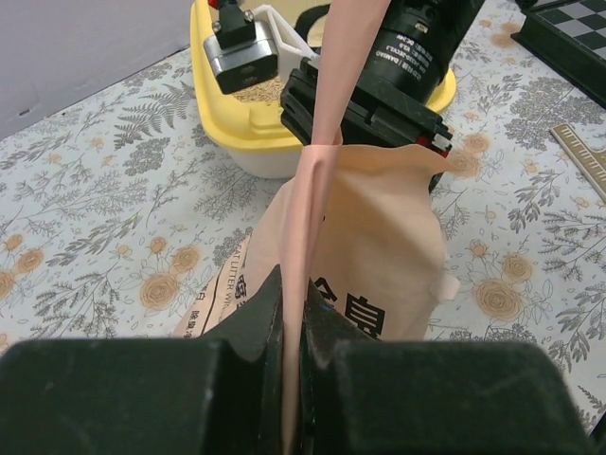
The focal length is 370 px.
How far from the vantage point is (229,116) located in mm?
364

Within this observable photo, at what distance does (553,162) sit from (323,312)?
45.6cm

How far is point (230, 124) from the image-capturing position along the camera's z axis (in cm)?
36.5

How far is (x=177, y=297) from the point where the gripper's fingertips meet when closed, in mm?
252

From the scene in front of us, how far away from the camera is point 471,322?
0.333 m

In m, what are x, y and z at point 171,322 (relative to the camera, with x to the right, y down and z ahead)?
(-0.118, 0.088, 0.354)

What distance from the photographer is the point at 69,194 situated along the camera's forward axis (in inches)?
17.93

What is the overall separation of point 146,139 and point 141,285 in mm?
221

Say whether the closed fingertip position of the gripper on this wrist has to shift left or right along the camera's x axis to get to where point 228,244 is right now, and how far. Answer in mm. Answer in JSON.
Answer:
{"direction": "left", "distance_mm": 70}

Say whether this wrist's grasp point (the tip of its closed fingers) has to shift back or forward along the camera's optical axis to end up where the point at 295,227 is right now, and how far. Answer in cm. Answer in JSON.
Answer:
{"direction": "back", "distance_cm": 5.3}

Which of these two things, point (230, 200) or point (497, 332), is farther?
point (230, 200)

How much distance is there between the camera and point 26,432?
29 millimetres

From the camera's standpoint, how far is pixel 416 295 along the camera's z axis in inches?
5.58

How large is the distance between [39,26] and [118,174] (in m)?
0.249

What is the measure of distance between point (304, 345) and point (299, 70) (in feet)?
0.531

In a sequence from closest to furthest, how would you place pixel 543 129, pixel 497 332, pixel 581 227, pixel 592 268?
pixel 497 332 → pixel 592 268 → pixel 581 227 → pixel 543 129

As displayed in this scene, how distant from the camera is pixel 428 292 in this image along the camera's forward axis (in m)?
0.140

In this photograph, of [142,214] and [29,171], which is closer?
[142,214]

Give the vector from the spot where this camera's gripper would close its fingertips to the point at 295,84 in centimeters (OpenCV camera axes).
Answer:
(0.2, -9.8, 5.3)

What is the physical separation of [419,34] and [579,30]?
470 millimetres

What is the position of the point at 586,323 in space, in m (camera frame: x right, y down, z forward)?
(0.258, 0.082, 0.326)

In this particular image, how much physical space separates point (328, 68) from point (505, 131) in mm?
450

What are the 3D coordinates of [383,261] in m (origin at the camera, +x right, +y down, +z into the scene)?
(0.033, 0.011, 0.140)

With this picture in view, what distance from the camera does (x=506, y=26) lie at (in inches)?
23.26

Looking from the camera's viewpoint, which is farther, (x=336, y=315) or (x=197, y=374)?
(x=336, y=315)

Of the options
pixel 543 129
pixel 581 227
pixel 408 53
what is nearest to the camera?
pixel 408 53

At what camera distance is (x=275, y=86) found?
49.1 centimetres
